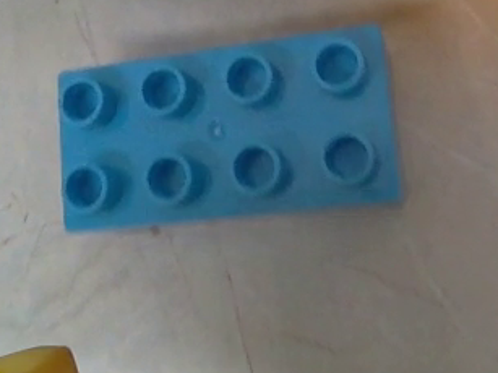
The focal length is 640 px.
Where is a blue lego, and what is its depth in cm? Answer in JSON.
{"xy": [273, 125], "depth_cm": 11.4}
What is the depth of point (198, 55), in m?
0.119
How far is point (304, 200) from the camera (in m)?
0.111
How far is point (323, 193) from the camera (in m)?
0.111
